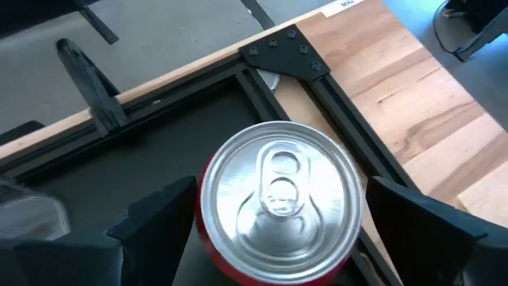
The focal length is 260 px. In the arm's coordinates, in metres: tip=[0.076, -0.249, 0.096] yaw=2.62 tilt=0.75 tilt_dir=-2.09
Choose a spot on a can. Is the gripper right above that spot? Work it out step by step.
Can: at (281, 199)
Where the gripper would land: (282, 188)
Offset right in the picture ≈ -0.002 m
Offset up in the picture ≈ -0.008 m
Picture right, in the arm's axes = (cos(yaw), sin(yaw)) = (cos(2.62), sin(2.62)) = (-0.867, 0.498)
Picture up, in the arm's axes = (-sin(yaw), cos(yaw)) = (-0.498, -0.867)
Move = offset right × picture right + offset up × picture up = -0.002 × (-0.867, 0.498) + (-0.008) × (-0.498, -0.867) = (0.006, 0.006) m
Target = tip + move = (0.076, -0.249) + (0.006, 0.006) = (0.082, -0.243) m
Distance to move = √(0.006² + 0.006²) = 0.008 m
Lined up (within 0.02 m)? 0.008 < 0.02, so yes
